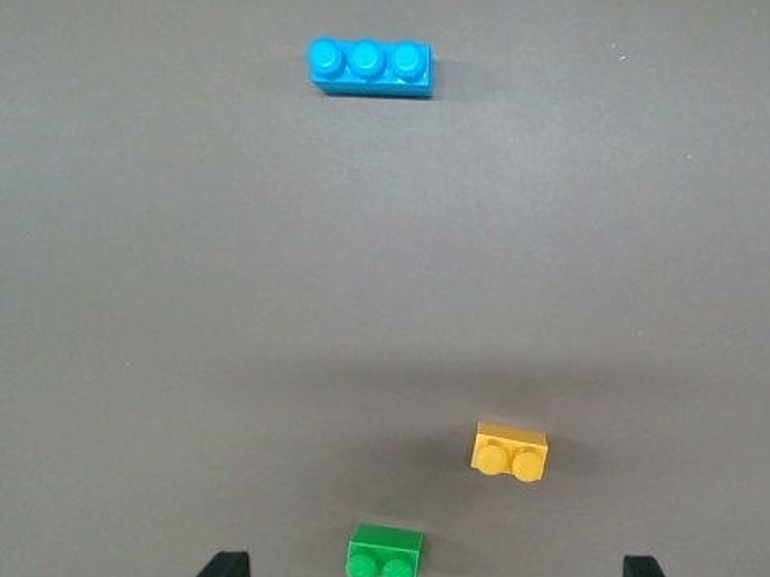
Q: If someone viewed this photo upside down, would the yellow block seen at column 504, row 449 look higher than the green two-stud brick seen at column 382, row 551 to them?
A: no
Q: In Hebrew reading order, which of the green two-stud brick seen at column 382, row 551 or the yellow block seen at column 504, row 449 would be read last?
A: the green two-stud brick
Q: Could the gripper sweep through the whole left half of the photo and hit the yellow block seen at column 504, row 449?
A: no
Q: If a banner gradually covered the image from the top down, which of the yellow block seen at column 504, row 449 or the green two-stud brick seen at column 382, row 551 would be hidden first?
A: the yellow block
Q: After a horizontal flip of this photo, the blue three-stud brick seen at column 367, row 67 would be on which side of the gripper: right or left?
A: right
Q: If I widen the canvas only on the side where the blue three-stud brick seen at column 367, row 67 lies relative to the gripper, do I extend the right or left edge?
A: left
